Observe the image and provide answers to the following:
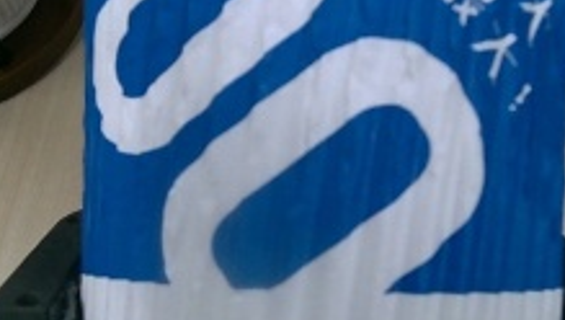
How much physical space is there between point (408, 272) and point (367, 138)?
0.045 ft

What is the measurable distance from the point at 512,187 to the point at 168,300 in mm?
37

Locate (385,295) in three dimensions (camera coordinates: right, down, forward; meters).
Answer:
(0.010, 0.013, 0.055)

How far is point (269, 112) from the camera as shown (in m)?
0.053

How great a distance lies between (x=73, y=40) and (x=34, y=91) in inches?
0.98

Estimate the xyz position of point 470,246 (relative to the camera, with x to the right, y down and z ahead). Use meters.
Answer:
(0.019, 0.009, 0.057)

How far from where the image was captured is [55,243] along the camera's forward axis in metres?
0.084

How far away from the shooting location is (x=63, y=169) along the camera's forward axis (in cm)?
18.2

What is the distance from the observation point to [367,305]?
2.14 inches

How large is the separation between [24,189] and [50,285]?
0.119m

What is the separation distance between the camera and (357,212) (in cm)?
5.4

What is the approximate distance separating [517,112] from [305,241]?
25 millimetres

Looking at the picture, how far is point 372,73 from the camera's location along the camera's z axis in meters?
0.054

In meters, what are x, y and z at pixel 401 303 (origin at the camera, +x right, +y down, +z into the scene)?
(0.012, 0.014, 0.055)

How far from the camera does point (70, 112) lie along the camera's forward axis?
0.193 meters

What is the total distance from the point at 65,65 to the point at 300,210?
0.565 feet

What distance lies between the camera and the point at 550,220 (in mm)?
60

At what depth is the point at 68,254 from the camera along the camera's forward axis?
8.1 cm
